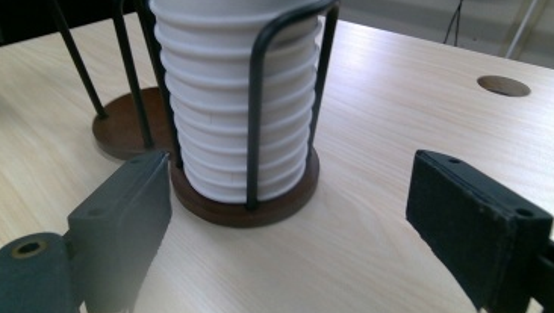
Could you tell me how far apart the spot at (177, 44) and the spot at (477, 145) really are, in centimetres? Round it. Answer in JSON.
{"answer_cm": 25}
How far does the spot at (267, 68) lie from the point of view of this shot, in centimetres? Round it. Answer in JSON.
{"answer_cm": 15}
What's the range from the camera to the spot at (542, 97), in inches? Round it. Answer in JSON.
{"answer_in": 14}
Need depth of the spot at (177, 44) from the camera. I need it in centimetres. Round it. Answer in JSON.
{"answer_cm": 15}
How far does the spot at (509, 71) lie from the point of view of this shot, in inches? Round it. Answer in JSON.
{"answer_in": 15}
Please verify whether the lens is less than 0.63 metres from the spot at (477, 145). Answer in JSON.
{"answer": true}
